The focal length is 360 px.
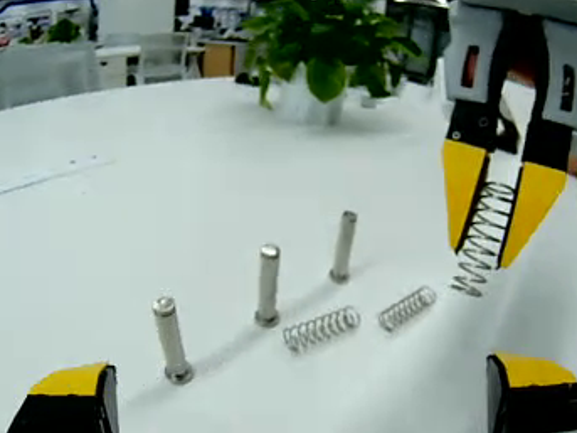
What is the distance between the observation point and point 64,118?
64.9 centimetres

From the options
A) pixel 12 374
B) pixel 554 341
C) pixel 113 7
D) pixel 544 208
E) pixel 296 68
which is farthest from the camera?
pixel 113 7

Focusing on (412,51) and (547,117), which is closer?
(547,117)

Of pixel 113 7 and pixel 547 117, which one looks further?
pixel 113 7

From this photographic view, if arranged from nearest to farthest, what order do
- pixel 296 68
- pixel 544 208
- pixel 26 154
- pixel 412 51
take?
pixel 544 208 → pixel 26 154 → pixel 412 51 → pixel 296 68

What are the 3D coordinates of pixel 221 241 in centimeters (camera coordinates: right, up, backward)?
(-6.1, -2.3, -32.1)

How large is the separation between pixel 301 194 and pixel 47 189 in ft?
1.049

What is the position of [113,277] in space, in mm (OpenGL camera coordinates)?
(-140, -50, -259)

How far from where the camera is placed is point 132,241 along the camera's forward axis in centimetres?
30.4

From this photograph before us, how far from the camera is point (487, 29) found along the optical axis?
14.3cm

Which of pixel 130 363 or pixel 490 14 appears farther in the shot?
pixel 130 363

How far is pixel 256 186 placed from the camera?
1.412 ft

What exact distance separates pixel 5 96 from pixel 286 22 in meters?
1.032

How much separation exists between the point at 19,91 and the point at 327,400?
4.414ft

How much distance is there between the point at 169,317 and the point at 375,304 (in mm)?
161

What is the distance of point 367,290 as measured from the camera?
0.908ft

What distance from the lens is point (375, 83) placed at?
2.146ft

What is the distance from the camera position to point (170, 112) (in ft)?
2.393

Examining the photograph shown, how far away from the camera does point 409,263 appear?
1.027 feet

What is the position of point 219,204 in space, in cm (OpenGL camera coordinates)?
(-7.5, 1.2, -38.2)

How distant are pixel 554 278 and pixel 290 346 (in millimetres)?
289

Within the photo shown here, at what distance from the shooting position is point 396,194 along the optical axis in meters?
0.443

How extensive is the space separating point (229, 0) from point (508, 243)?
6.565 m
